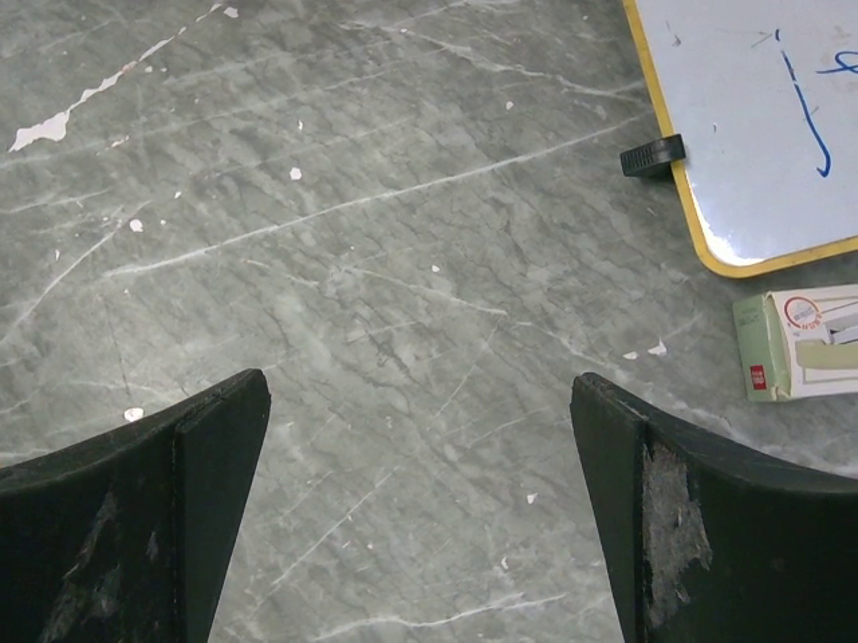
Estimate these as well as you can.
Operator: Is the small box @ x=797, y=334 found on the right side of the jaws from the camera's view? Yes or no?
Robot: yes
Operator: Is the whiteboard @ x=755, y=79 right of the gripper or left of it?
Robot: right
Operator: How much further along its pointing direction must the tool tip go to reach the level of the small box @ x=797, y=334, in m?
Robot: roughly 0.074 m
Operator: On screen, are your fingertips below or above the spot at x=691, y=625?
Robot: above
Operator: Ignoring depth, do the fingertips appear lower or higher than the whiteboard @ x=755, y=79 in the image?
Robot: lower
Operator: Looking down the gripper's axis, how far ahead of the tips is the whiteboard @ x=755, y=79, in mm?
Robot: roughly 176 mm
